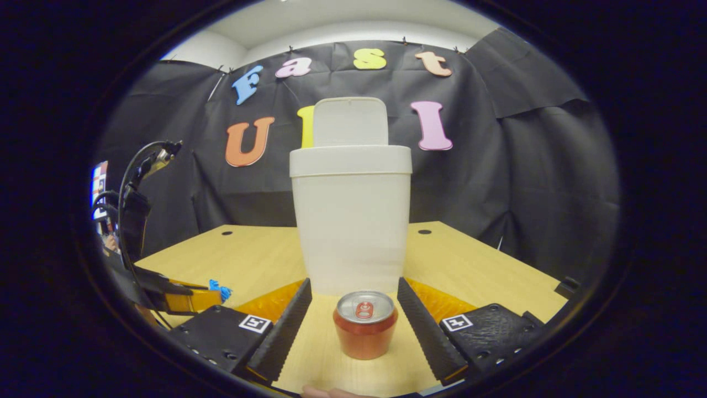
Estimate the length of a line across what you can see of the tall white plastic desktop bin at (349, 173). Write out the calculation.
True span ≈ 18.0 cm
Edge pixels: (294, 199), (409, 192)
Span in the image = √((409 − 294)² + (199 − 192)²) = 115 px
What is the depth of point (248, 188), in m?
0.766
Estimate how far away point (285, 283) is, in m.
0.329
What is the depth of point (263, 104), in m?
0.717
